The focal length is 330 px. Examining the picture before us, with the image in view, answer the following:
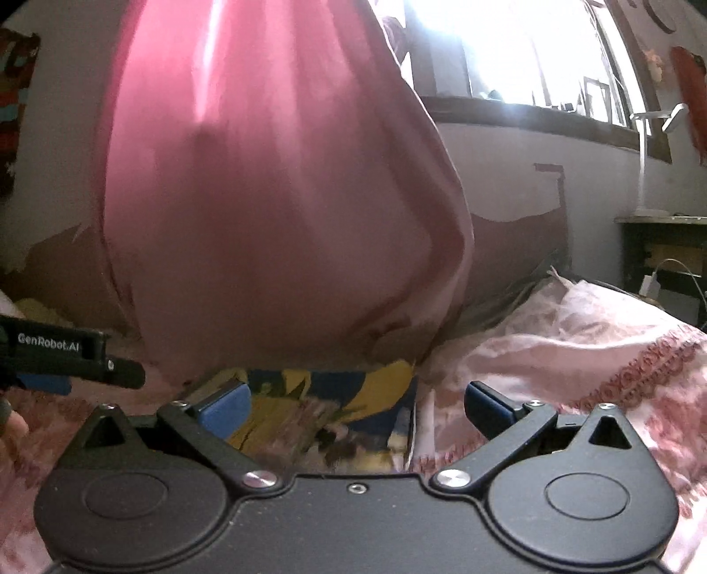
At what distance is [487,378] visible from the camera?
16.62 inches

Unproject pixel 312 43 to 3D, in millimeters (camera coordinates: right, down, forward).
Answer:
(-98, -568, 547)

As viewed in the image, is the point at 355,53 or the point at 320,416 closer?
the point at 320,416

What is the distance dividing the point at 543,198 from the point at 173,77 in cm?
99.8

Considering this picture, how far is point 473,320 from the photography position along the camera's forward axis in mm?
690

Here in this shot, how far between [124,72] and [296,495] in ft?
3.040

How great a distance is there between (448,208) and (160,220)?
629 mm

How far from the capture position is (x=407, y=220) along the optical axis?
58.6cm

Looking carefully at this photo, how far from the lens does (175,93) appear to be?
61.2cm

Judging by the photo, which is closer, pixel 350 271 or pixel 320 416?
pixel 320 416

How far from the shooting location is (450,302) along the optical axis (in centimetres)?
56.6

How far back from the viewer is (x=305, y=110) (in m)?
0.571

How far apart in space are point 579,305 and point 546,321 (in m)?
0.071

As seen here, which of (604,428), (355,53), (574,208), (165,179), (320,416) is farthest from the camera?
(574,208)

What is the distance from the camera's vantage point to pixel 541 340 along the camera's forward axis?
1.293 ft

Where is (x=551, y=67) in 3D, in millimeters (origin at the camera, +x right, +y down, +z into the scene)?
(640, -781, 736)

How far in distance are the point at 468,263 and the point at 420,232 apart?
11.3cm

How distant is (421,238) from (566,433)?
21.09 inches

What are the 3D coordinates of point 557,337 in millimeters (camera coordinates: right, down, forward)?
(306, 52, 437)

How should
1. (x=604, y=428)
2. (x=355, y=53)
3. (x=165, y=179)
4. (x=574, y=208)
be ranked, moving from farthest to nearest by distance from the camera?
(x=574, y=208), (x=165, y=179), (x=355, y=53), (x=604, y=428)

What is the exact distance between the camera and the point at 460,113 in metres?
0.690

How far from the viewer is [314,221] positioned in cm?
60.3

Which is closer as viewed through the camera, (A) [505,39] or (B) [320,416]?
(B) [320,416]
